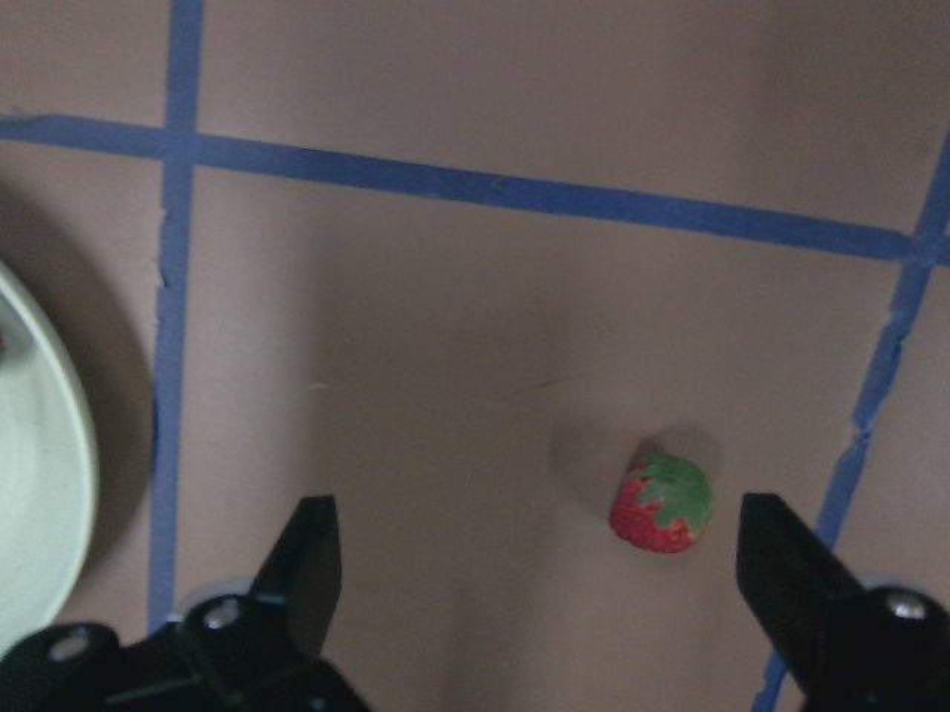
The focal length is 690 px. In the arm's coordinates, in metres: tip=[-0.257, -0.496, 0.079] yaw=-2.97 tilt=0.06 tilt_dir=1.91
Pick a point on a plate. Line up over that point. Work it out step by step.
Plate: pixel (48, 444)
Where the gripper would land: (523, 405)
Offset right in the picture ≈ -0.163 m
Offset up in the picture ≈ -0.009 m
Picture right, in the arm's axes = (cos(yaw), sin(yaw)) = (cos(-2.97), sin(-2.97)) = (-0.985, -0.171)
Picture up, in the arm's axes = (-sin(yaw), cos(yaw)) = (0.171, -0.985)
Move = offset right × picture right + offset up × picture up = -0.163 × (-0.985, -0.171) + (-0.009) × (0.171, -0.985) = (0.159, 0.037) m
New position = tip + move = (-0.257, -0.496) + (0.159, 0.037) = (-0.098, -0.459) m
Distance to move = √(0.159² + 0.037²) = 0.163 m
Lined up before moving (within 0.02 m)? 0.163 ≥ 0.02, so no
